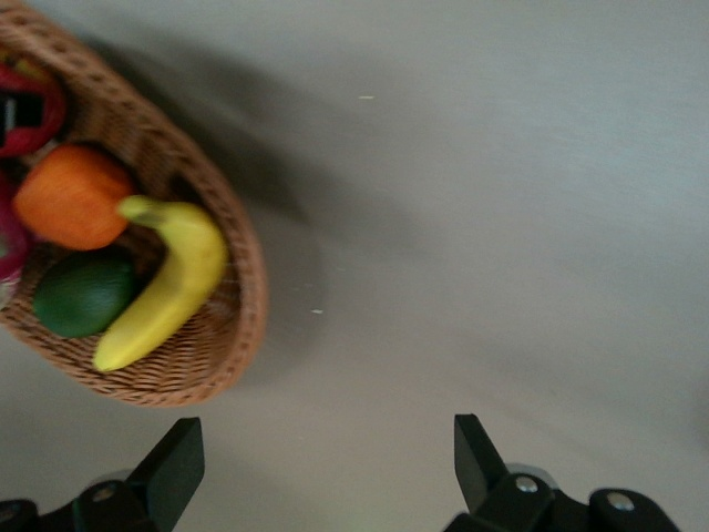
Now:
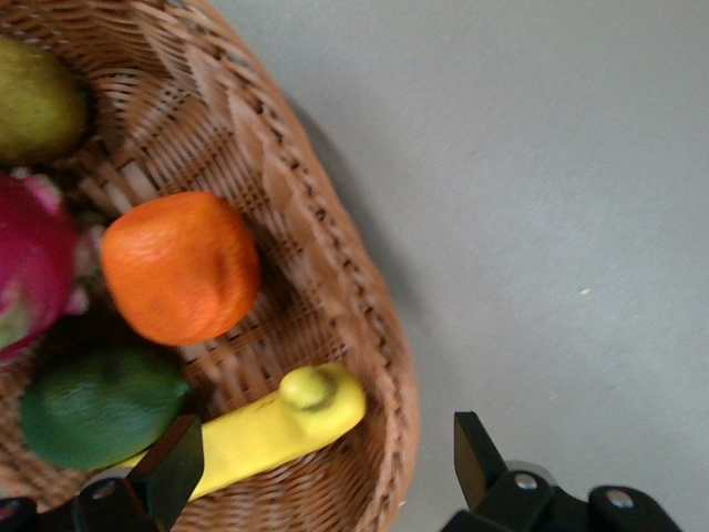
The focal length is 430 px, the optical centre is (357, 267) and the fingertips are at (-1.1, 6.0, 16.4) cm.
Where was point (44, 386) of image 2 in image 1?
[42, 285]
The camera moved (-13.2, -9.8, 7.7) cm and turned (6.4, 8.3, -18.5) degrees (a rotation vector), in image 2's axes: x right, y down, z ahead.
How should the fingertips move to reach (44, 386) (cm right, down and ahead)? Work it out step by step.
Same point in image 1: (42, 285)
Lens distortion: small
With the camera's turn undone = (42, 285) rotated by (-6.4, -8.3, 18.5) degrees = (-60, 213)
Disparity in y = 213 - 386 = -173 px
Pixels from centre = 213 - 267 = -54 px
Depth = (focal length * move down - pixels from centre * move ahead) / disparity = (430 * (-9.8) - (-54) * 7.7) / (-173) = (-4214 - (-415.8)) / (-173) = -3798.2 / (-173) = 22.0 cm
Right of the camera ≈ -16.2 cm
Down from the camera ≈ 6.1 cm
From the fingertips = (right, down, depth) - fingertips = (-16.2, 6.1, 22.0) - (-1.1, 6.0, 16.4) = (-15.1, 0.1, 5.6) cm
If I closed now, would that point be between the fingertips? no
